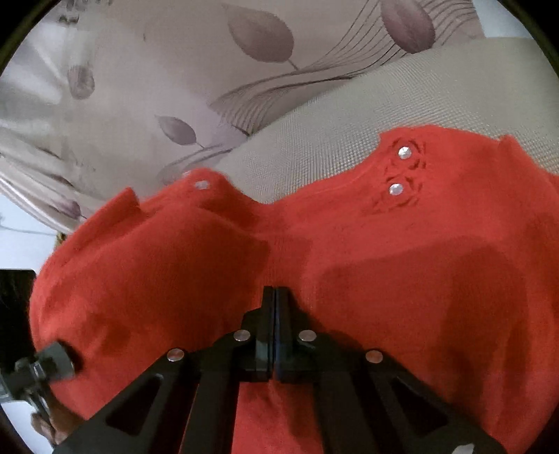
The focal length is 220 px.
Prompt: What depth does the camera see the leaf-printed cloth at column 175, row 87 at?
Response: 8.4 in or so.

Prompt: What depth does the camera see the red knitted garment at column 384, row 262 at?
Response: 3.7 in or so.

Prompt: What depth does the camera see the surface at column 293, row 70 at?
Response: 7.2 in or so.

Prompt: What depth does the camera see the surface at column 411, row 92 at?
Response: 4.7 in or so.

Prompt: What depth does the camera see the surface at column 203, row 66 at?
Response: 6.7 in or so.

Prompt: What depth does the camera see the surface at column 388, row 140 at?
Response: 4.5 in or so.

